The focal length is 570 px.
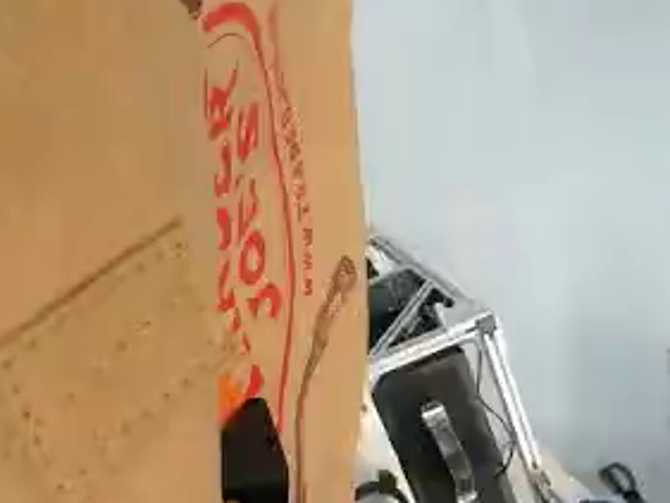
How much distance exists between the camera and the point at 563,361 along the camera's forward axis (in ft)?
4.853

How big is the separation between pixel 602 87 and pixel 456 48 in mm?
310

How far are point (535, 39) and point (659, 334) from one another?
742 mm

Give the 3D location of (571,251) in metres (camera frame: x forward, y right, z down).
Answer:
(1.407, 0.495, 0.004)

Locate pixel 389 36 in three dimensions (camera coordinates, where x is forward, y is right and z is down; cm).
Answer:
(119.2, 9.7, -41.5)

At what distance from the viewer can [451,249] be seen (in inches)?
52.85

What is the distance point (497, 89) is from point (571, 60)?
14.9 cm

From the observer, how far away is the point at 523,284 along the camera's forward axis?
1402mm

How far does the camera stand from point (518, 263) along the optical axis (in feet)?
4.551

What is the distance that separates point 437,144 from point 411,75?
150 mm

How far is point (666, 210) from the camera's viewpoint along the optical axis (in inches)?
56.29

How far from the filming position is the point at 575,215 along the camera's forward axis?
138.5cm

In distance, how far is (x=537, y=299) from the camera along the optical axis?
55.90 inches

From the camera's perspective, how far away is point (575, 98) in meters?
1.314

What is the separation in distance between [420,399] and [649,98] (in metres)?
0.893

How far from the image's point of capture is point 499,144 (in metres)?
1.303

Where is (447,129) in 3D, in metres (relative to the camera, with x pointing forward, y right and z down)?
(1.270, 0.216, -0.245)
